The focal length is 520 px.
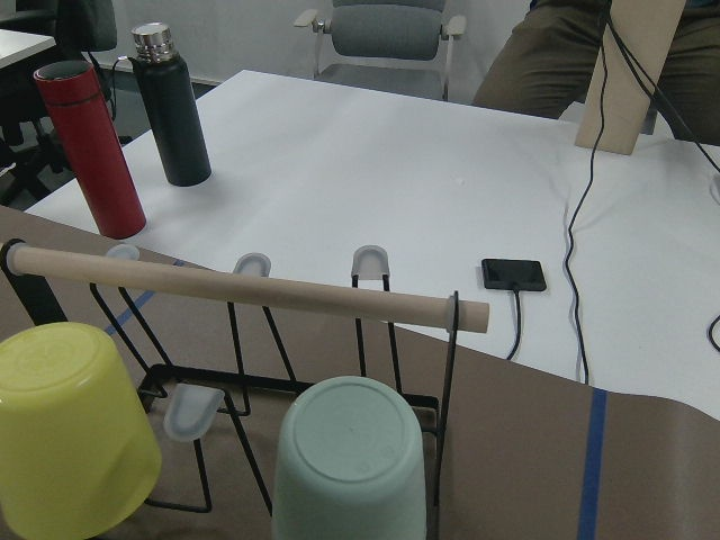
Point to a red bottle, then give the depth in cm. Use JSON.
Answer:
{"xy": [89, 147], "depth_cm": 62.7}

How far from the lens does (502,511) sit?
339 millimetres

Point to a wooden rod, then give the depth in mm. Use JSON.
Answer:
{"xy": [249, 288], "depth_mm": 242}

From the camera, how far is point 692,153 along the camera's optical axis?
0.883 metres

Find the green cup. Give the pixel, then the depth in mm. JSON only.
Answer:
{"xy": [351, 461], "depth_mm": 199}

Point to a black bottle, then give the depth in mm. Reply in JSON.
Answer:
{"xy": [172, 107], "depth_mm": 740}

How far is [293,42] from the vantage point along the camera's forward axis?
8.048 ft

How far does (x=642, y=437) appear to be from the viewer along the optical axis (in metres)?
0.375

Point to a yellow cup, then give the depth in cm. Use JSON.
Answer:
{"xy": [71, 440], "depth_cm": 22.7}

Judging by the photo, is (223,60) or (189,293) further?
(223,60)

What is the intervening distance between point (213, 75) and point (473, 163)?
225.9cm

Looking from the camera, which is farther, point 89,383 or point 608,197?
point 608,197

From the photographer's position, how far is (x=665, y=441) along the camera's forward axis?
37.1cm

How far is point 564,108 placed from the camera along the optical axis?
1132 millimetres

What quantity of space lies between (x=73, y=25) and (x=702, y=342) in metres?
2.219

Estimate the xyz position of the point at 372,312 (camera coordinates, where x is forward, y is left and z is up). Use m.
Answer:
(0.231, -0.006, -0.018)

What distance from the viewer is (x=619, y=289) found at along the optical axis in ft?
2.106

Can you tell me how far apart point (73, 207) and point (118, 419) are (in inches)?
25.26

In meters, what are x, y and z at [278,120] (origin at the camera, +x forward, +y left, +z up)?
(0.997, 0.156, 0.289)

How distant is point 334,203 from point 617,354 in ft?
1.416

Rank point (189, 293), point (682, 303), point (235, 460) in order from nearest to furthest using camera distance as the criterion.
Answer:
point (189, 293) → point (235, 460) → point (682, 303)

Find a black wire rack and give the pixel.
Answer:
[447,360]

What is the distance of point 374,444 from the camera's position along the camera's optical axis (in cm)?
20.5
